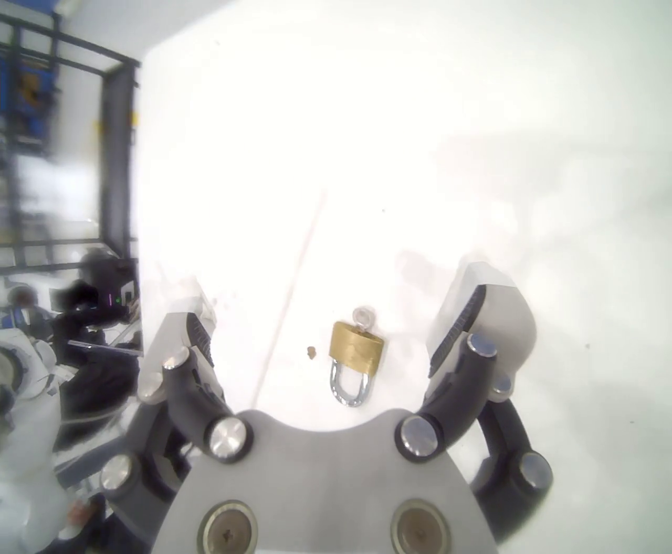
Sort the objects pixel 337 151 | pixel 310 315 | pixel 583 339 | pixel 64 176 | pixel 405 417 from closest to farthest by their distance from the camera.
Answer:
pixel 405 417, pixel 583 339, pixel 337 151, pixel 310 315, pixel 64 176

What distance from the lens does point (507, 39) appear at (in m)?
0.135

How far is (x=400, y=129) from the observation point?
0.580 ft

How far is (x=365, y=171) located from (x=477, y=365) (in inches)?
6.39

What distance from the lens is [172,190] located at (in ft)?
1.163

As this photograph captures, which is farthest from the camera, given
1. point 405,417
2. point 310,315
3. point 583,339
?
point 310,315

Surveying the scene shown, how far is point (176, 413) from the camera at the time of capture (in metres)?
0.066

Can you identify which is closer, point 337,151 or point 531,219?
point 531,219

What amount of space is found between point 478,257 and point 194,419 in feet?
0.552

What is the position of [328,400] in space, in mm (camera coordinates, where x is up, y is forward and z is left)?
(-130, 247, 4)

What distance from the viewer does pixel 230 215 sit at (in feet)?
0.952

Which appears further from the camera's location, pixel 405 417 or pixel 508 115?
pixel 508 115

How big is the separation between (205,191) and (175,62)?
0.192 meters

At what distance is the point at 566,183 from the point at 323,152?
0.551 feet

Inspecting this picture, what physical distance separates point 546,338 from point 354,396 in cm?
15.7

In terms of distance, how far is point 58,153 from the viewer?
2583mm

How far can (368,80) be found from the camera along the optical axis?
0.606 ft

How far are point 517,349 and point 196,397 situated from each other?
0.098m

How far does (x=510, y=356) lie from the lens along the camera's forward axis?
3.12 inches

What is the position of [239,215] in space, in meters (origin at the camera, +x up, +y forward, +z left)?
(0.058, 0.282, 0.105)

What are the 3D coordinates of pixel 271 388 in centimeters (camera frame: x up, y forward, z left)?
(-14.0, 29.0, 7.0)

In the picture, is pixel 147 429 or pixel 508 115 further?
pixel 508 115

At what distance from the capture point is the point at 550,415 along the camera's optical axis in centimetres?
14.7
